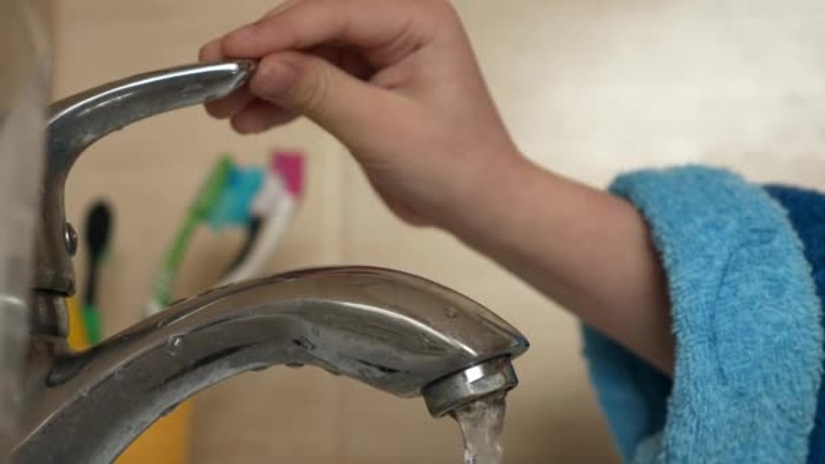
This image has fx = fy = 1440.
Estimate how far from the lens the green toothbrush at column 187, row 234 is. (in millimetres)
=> approx. 769mm
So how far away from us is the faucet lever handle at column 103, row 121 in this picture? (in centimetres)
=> approx. 49.9cm
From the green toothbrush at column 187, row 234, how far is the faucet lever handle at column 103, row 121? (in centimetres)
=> approx. 27.3cm
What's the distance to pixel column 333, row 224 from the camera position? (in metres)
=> approx. 0.793m
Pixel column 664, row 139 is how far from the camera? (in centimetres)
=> approx. 77.8cm
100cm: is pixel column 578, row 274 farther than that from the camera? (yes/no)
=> no
